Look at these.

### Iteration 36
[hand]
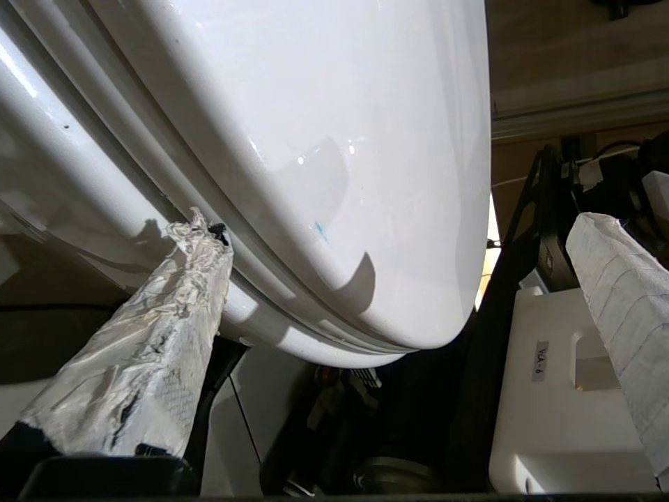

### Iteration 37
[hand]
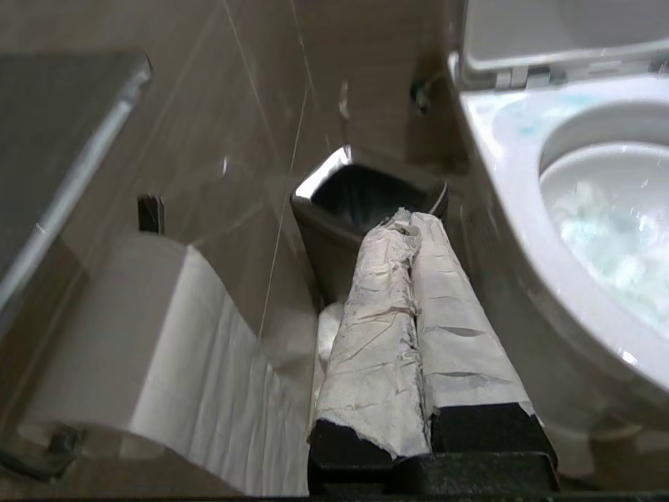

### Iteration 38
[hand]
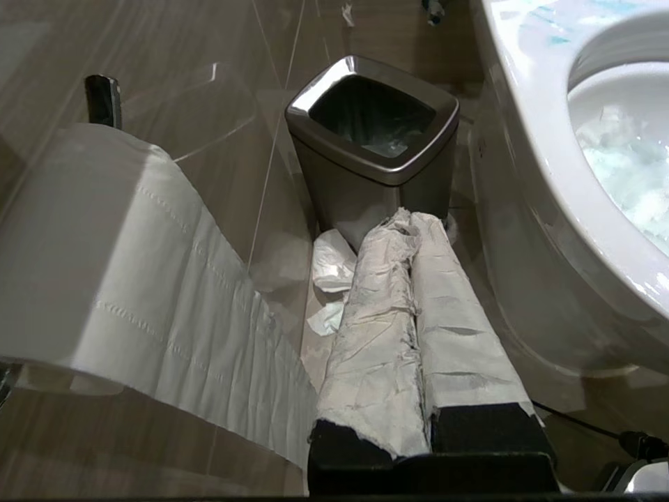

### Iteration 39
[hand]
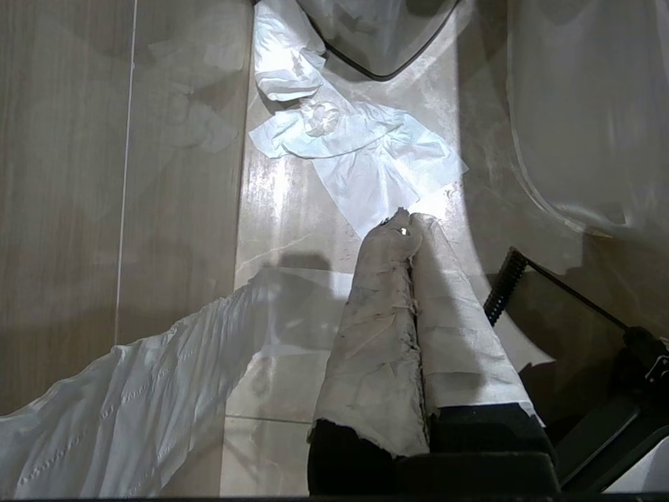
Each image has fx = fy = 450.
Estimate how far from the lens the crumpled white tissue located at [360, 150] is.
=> 571 millimeters
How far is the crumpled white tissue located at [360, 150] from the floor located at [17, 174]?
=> 401 millimeters
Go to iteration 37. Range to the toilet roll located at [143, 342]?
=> 217 millimeters
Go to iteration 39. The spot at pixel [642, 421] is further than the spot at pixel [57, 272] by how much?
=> 91 millimeters
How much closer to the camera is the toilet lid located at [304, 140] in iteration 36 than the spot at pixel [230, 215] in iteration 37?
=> 406 millimeters
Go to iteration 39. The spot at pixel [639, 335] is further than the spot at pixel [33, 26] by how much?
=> 240 millimeters
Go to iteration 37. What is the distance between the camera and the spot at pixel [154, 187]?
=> 384 millimeters
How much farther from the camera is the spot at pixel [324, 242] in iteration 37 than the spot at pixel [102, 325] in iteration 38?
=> 550 millimeters
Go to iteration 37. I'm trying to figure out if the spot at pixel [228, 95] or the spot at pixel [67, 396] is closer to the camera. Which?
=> the spot at pixel [67, 396]
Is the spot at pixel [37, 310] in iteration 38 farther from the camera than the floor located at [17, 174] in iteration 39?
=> no
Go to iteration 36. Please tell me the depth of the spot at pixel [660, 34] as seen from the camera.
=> 1323 millimeters
